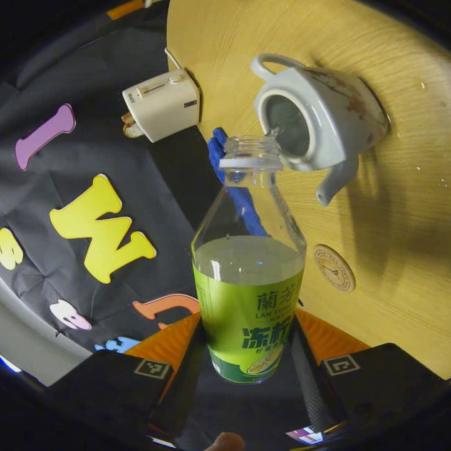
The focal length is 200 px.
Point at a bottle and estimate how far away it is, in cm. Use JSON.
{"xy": [248, 245], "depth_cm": 8.4}
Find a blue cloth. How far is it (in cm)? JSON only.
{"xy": [240, 193], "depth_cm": 8.9}
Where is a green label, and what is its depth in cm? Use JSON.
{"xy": [245, 311], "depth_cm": 8.6}
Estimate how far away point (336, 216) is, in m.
0.231
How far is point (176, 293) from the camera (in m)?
0.659
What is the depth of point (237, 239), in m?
0.085
